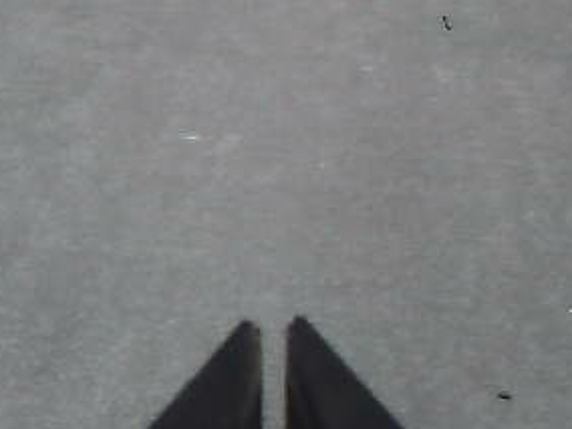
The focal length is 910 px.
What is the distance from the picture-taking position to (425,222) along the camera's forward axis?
337 mm

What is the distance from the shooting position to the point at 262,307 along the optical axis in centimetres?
29.9

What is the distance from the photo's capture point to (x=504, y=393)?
0.903 ft

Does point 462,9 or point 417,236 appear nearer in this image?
point 417,236

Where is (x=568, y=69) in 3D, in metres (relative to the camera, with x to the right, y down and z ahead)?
(0.135, -0.070, 0.436)

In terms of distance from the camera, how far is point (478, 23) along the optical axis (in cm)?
46.9

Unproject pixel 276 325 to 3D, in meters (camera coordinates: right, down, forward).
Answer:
(-0.003, 0.035, 0.293)

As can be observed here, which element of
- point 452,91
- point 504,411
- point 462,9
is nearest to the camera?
point 504,411

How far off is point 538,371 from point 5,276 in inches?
6.78

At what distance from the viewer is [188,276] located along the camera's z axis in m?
0.309

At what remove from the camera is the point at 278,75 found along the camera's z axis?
418 mm

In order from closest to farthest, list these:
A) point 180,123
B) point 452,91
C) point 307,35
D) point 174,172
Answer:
point 174,172
point 180,123
point 452,91
point 307,35

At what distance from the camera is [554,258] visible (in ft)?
1.066

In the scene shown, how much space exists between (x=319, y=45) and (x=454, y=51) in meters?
0.066

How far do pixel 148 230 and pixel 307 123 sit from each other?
0.094m

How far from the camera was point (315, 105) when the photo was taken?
398mm

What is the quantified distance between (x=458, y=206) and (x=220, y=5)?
194 millimetres

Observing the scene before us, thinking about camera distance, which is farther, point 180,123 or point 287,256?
point 180,123

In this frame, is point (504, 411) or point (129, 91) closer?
point (504, 411)

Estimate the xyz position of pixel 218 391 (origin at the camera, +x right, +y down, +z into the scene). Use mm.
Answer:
(-7, 19, 103)

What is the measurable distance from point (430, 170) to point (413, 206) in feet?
0.086

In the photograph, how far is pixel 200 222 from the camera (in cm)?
33.1
